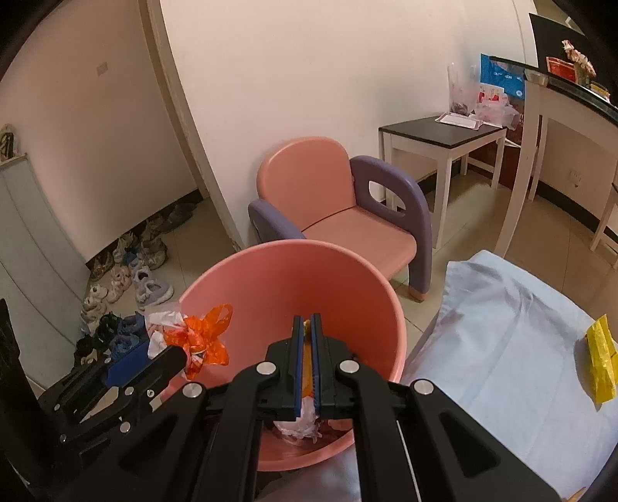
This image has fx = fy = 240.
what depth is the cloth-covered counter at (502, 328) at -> About 157 mm.
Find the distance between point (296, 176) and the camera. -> Maybe 606 mm.
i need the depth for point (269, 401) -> 66 mm or so.
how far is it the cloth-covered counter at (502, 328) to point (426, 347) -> Estimated: 80 mm.
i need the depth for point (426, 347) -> Close to 184 mm.
